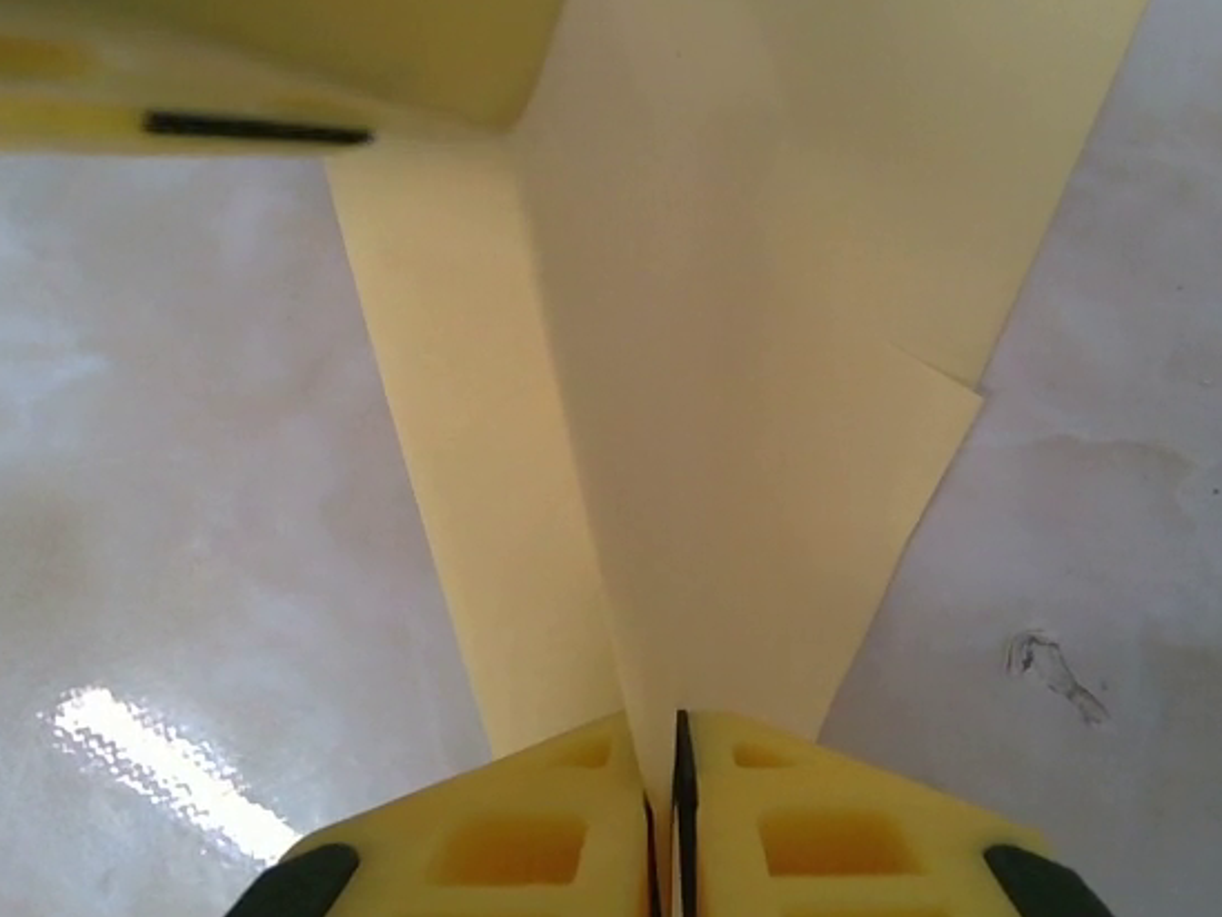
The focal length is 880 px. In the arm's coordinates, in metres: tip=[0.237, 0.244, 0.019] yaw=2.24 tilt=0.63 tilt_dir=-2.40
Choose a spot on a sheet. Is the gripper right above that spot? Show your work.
Sheet: pixel (782, 326)
Spot straight below the gripper: (680, 735)
Offset right in the picture: about 0.013 m
Offset up in the picture: about 0.049 m
Picture right, in the arm's axes = (cos(yaw), sin(yaw)) = (cos(2.24), sin(2.24)) = (-0.620, 0.784)
Picture up, in the arm's axes = (-sin(yaw), cos(yaw)) = (-0.784, -0.620)
Move = offset right * picture right + offset up * picture up = 0.013 * (-0.620, 0.784) + 0.049 * (-0.784, -0.620) = (-0.046, -0.020) m
Target = tip + move = (0.237, 0.244) + (-0.046, -0.020) = (0.191, 0.224) m
Distance to move = sqrt((-0.046)^2 + (-0.020)^2) = 0.050 m
Lined up (within 0.02 m)? 0.050 >= 0.02, so no
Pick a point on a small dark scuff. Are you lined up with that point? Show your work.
Small dark scuff: pixel (1060, 673)
Spot straight below the gripper: (680, 735)
Offset right in the picture: about 0.046 m
Offset up in the picture: about 0.006 m
Picture right, in the arm's axes = (cos(yaw), sin(yaw)) = (cos(2.24), sin(2.24)) = (-0.620, 0.784)
Picture up, in the arm's axes = (-sin(yaw), cos(yaw)) = (-0.784, -0.620)
Move = offset right * picture right + offset up * picture up = 0.046 * (-0.620, 0.784) + 0.006 * (-0.784, -0.620) = (-0.033, 0.032) m
Target = tip + move = (0.237, 0.244) + (-0.033, 0.032) = (0.204, 0.276) m
Distance to move = sqrt((-0.033)^2 + 0.032^2) = 0.046 m
Lined up (within 0.02 m)? 0.046 >= 0.02, so no
